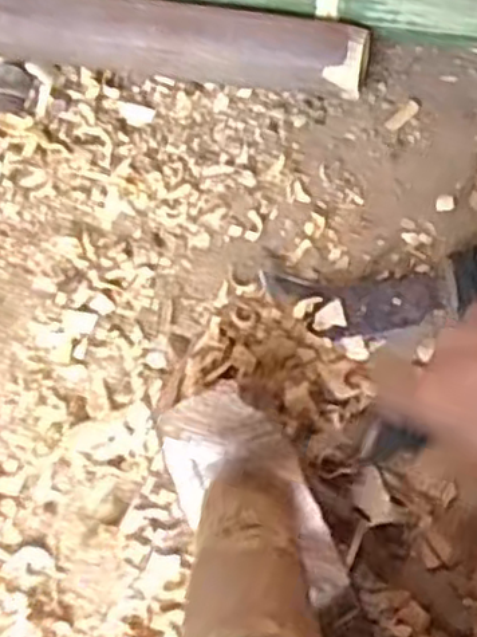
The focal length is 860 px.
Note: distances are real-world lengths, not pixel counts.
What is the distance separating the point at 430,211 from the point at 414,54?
141 millimetres

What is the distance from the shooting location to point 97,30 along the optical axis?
2.145ft

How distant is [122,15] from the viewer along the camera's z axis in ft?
2.133

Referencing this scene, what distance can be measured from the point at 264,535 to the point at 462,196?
12.84 inches

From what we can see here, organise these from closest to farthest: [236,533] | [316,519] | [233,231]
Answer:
[236,533] < [316,519] < [233,231]

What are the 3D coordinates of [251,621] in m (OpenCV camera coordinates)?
(0.006, 0.097, 0.308)

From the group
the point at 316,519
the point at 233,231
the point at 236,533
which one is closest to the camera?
the point at 236,533

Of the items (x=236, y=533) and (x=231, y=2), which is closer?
(x=236, y=533)

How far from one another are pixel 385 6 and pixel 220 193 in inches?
7.56

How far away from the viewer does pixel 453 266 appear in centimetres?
58.1

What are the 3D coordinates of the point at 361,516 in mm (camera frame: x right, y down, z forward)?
(76, 117, 547)

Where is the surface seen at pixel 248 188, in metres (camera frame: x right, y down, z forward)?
(0.008, -0.099, 0.648)

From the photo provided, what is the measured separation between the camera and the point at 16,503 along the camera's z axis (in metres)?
0.579

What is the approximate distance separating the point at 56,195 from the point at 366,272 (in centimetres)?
24.0

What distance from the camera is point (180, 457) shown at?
542 mm

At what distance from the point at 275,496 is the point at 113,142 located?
31.9 centimetres

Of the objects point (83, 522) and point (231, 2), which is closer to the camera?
point (83, 522)

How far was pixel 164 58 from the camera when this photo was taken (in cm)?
64.1

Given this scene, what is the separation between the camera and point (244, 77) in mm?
645

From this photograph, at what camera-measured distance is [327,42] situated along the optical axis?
629mm

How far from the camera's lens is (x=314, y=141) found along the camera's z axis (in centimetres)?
65.9

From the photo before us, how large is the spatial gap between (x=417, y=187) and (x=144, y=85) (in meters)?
0.236
